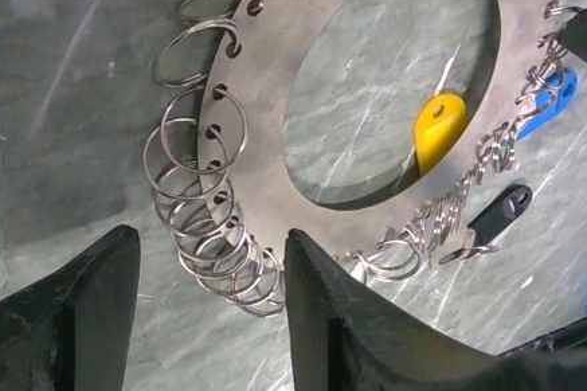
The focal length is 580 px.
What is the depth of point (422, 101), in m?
0.206
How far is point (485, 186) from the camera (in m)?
0.265
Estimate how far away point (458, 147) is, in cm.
22.2
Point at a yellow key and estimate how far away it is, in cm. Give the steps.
Pixel: (442, 118)
Endpoints: (416, 158), (458, 95)
Apparent span = √((458 - 416)² + (158 - 95)²) = 76 px
Actual span ≈ 2.7 cm
Distance = focal length × actual span / apparent span = 580 × 2.7 / 76 = 20.6 cm
